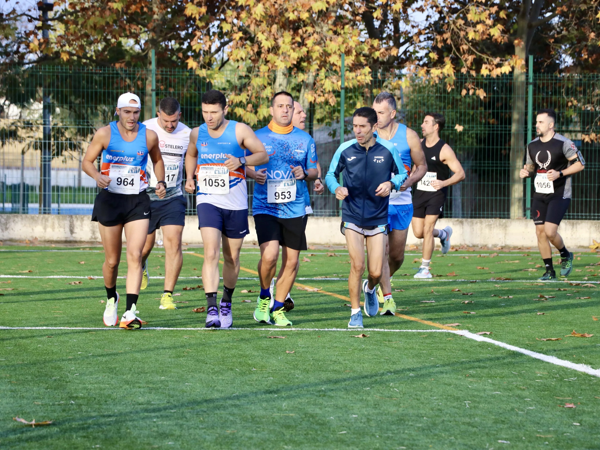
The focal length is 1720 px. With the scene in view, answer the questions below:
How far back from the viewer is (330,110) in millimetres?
35029

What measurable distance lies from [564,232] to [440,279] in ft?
41.4

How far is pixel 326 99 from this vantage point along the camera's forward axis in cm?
3531

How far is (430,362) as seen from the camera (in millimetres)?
11528

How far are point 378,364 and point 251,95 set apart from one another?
953 inches

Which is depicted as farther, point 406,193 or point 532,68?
point 532,68

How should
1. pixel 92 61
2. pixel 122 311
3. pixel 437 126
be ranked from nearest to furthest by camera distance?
pixel 122 311 < pixel 437 126 < pixel 92 61

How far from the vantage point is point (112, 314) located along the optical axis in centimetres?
1452

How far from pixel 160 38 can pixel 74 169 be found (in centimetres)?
1194

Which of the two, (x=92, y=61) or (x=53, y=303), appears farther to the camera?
(x=92, y=61)

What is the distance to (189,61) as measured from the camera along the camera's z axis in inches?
1547

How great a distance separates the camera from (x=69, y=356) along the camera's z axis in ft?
38.1

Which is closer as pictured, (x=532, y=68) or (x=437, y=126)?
(x=437, y=126)

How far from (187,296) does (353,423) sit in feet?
35.1

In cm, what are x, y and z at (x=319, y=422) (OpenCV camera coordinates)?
(10, 97, 837)

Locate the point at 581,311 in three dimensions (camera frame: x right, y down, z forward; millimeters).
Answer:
(2786, 856, 16942)

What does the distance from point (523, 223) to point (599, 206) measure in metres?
1.64

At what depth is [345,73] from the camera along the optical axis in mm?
35872

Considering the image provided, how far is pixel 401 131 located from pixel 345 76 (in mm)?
18827

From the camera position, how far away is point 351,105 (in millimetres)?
35371

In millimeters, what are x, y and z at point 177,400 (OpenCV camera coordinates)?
(-657, 941, 9198)

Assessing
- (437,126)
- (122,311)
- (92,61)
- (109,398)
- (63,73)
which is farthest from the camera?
(92,61)

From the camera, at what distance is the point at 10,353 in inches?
465
